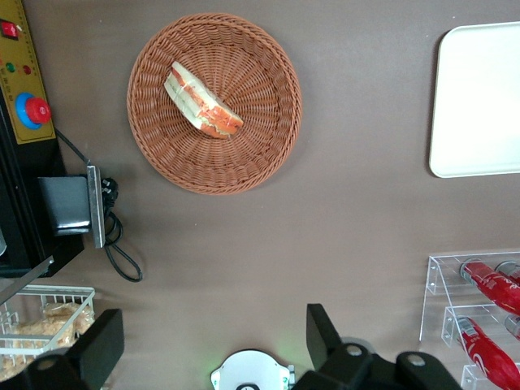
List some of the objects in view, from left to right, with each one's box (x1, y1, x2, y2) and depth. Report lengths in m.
1. white wire basket: [0, 285, 95, 380]; 0.556 m
2. black and yellow machine: [0, 0, 83, 277]; 0.501 m
3. bread in plastic bag: [11, 316, 75, 349]; 0.623 m
4. bread in plastic bag: [43, 302, 94, 334]; 0.648 m
5. round wicker basket: [127, 13, 301, 194]; 0.545 m
6. wrapped sandwich: [164, 62, 243, 139]; 0.495 m
7. clear acrylic rack: [419, 252, 520, 390]; 0.686 m
8. white tray: [430, 22, 520, 177]; 0.586 m
9. red soda bottle: [457, 317, 520, 390]; 0.519 m
10. red soda bottle: [460, 259, 520, 315]; 0.568 m

